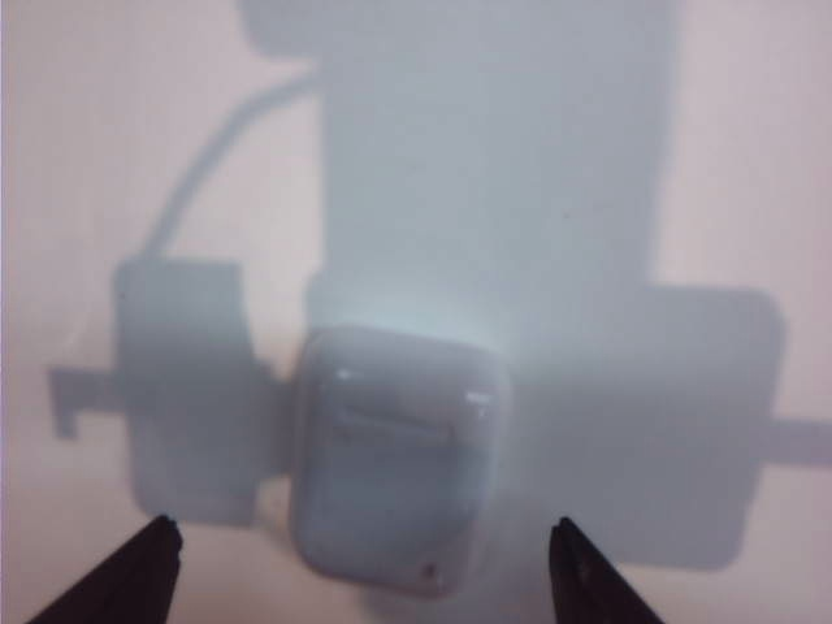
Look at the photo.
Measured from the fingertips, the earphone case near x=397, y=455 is 2.9 cm away.
